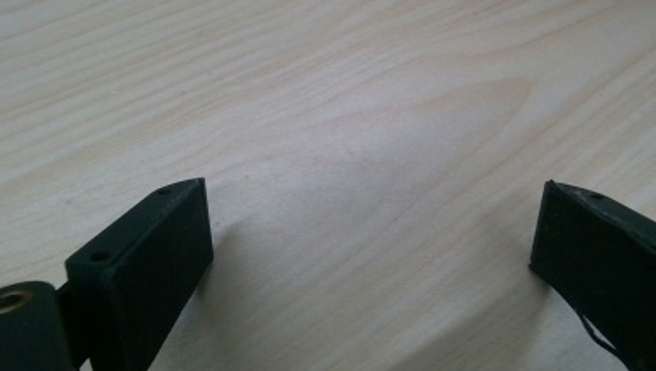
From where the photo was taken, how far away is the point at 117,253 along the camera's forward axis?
61 millimetres

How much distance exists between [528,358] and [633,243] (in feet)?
0.14

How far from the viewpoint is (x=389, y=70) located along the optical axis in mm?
126

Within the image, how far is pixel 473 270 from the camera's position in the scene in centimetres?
9.9

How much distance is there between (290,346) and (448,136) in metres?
0.08

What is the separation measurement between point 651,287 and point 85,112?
15.5 centimetres

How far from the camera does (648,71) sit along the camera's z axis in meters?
0.12

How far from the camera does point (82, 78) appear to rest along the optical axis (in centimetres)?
13.1

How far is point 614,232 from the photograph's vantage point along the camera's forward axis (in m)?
0.07

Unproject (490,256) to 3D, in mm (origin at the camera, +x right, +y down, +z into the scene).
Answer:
(45, 20, 100)

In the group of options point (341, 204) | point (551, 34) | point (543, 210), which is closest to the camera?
point (543, 210)

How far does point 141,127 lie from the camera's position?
0.398ft

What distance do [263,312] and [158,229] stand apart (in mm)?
39

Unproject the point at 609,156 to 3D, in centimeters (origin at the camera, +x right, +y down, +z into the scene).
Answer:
(8.7, -0.9, 11.0)

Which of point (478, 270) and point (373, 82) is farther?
point (373, 82)

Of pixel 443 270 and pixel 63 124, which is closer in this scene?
pixel 443 270

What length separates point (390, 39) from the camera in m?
0.13

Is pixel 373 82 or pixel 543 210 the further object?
pixel 373 82

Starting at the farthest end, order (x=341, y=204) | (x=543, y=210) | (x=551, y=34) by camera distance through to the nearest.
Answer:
(x=551, y=34) → (x=341, y=204) → (x=543, y=210)

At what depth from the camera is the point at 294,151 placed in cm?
11.5

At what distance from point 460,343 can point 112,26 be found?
0.525ft

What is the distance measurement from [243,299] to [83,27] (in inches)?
4.78

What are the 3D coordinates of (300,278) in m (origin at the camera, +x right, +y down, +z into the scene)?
(-0.007, 0.025, 0.100)
